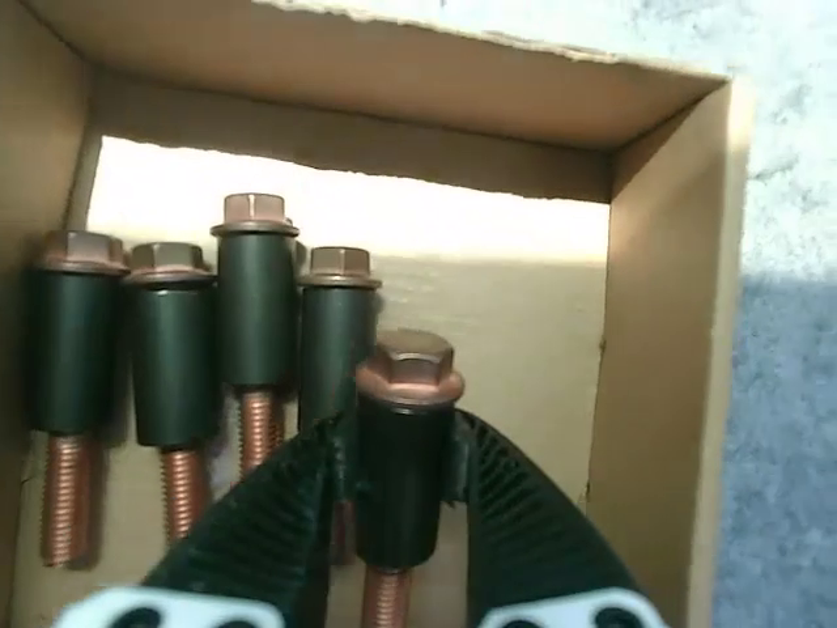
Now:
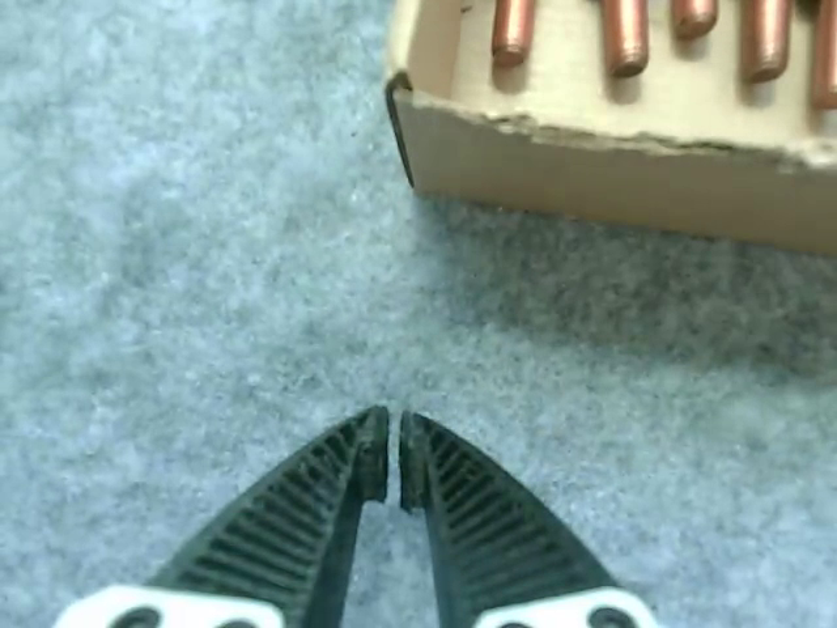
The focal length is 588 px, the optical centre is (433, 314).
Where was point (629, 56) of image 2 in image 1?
hidden
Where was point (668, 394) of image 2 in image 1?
out of view
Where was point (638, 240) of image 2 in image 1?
out of view
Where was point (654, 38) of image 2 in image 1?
hidden
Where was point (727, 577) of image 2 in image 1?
out of view
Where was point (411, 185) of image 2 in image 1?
out of view
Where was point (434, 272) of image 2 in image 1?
out of view
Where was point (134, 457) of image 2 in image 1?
out of view
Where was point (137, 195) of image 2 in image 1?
out of view
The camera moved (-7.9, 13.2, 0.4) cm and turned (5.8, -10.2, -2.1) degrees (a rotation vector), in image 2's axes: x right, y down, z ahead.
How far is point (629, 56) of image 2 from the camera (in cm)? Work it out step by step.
Match in image 1: hidden, so can't triangulate
Estimated depth ≈ 14.0 cm
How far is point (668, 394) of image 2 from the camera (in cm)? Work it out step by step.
Match in image 1: out of view, so can't triangulate
Estimated depth ≈ 13.9 cm
